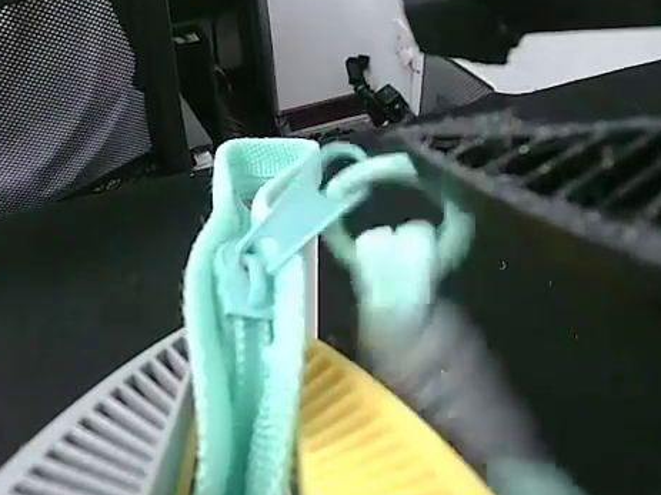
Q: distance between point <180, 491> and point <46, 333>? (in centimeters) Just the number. 36.4
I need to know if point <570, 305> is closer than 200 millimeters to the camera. no
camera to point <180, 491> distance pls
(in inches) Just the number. 3.7
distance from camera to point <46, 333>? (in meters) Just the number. 0.416
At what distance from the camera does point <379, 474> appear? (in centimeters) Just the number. 8.7
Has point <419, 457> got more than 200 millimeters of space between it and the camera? no
